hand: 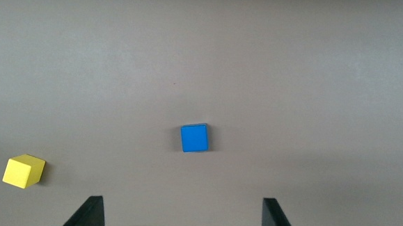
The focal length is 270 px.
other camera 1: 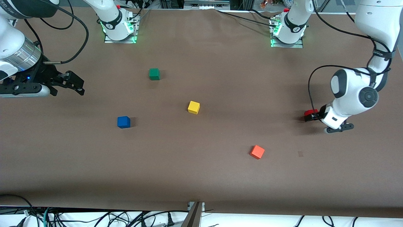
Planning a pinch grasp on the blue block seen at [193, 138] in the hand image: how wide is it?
Probably around 53 mm.
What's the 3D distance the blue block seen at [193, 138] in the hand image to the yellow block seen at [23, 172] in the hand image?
The distance is about 354 mm.
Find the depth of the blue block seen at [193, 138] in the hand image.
I'd estimate 525 mm.
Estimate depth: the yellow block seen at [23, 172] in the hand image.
Somewhere near 541 mm.
